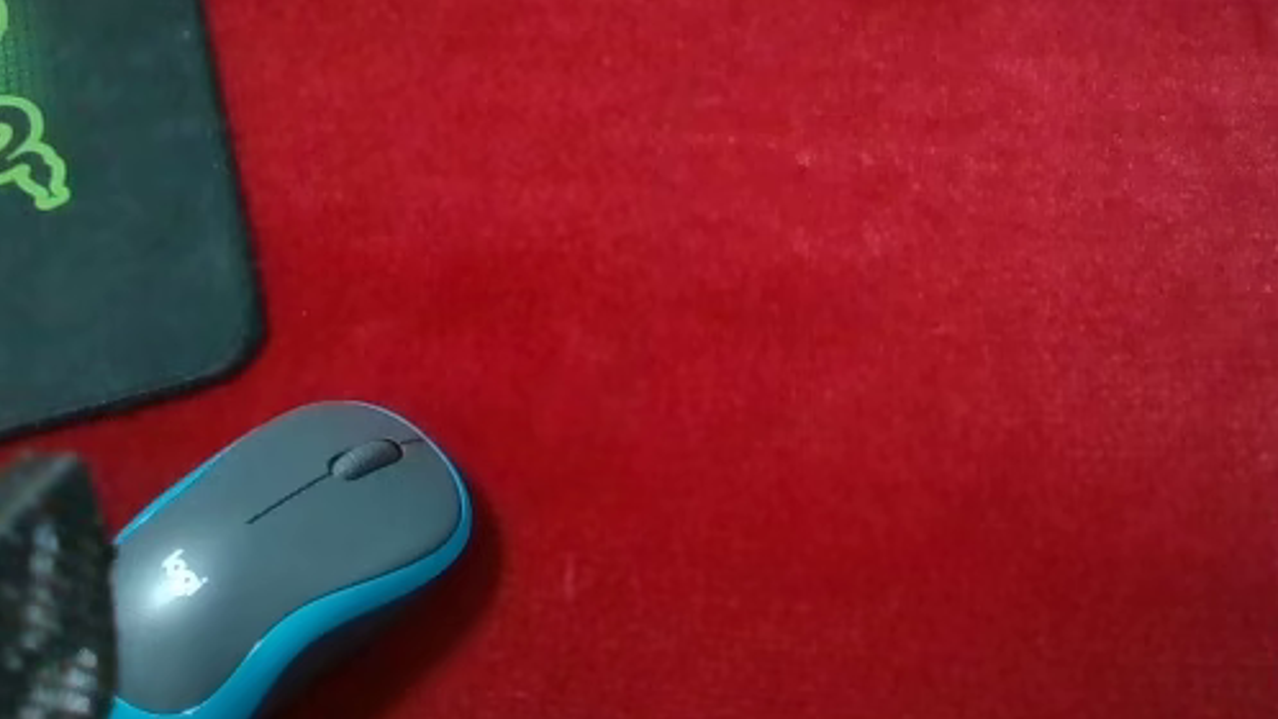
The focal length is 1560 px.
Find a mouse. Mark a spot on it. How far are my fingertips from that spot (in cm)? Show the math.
Where the fingertips would meet: at (688, 544), depth ~ 12.0 cm
Mouse: at (281, 568), depth ~ 34.6 cm
Ahead = object depth - fingertip depth = 34.6 - 12.0 = 22.6 cm
Right of the fingertips ~ -8.5 cm
Down from the fingertips ~ 6.1 cm
Distance = sqrt(ahead**2 + right**2 + down**2) = sqrt(22.6**2 + (-8.5)**2 + 6.1**2) = 24.9 cm
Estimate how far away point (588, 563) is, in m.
0.382
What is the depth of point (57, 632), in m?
0.111
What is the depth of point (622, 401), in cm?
41.0
